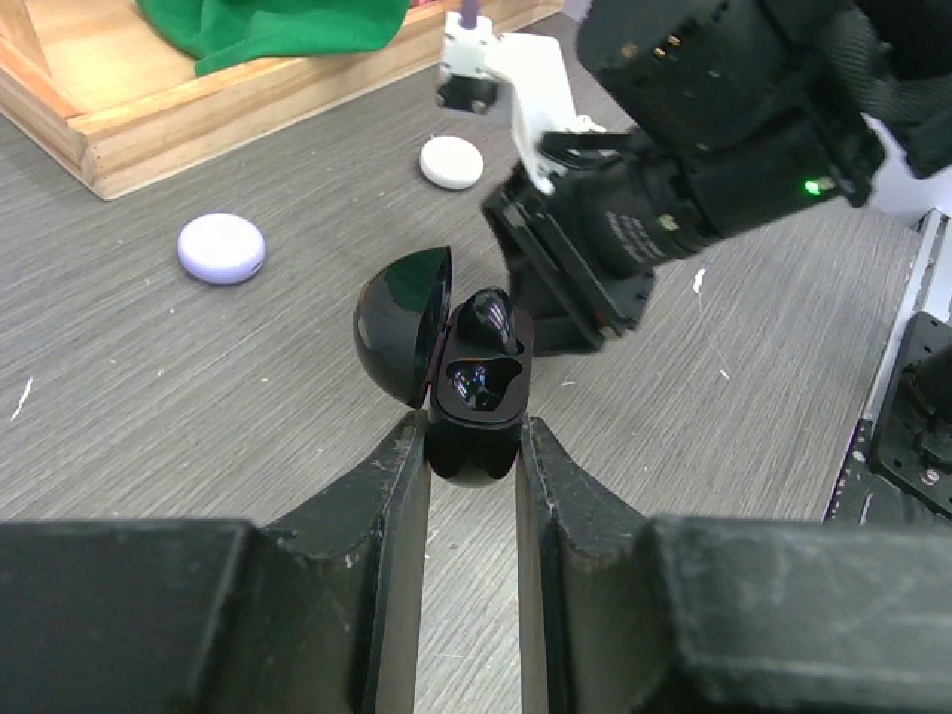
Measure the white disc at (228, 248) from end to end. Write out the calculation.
Physical size ≈ 4.8 cm
Opposite edges: (179, 248), (265, 248)
Apparent size = 265 - 179 = 86 px
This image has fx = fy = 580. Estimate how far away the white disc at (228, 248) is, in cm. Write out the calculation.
Distance from the camera = focal length · physical size / apparent size = 580 · 4.8 / 86 = 32.4 cm
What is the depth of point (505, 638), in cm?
27.6
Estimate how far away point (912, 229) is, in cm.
60.0
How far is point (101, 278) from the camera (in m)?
0.333
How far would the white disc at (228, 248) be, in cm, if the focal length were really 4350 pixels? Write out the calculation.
Distance from the camera = focal length · physical size / apparent size = 4350 · 4.8 / 86 = 242.8 cm
